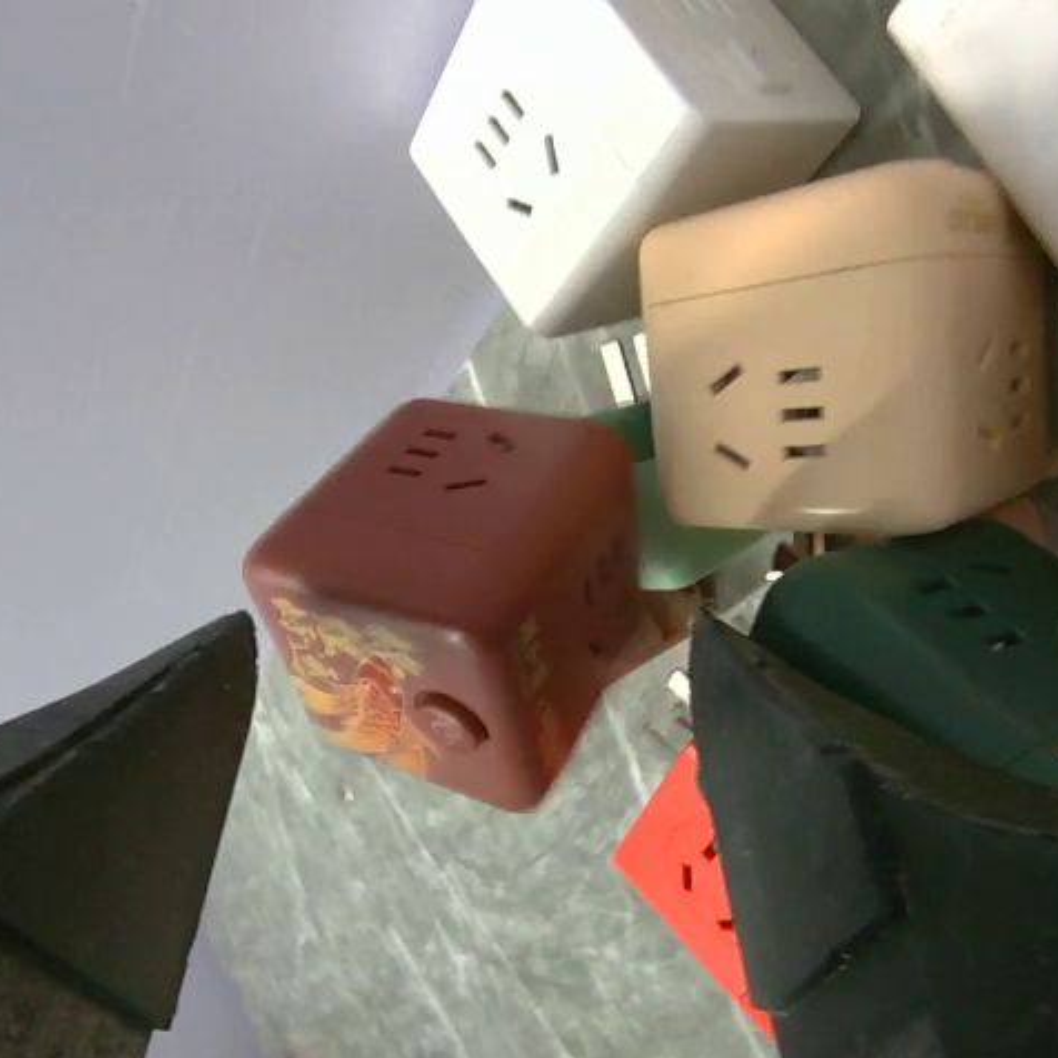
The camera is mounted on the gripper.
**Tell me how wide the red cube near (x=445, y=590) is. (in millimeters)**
67 mm

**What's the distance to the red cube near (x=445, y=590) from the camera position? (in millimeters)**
133 mm

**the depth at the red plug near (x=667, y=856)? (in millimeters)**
206 mm

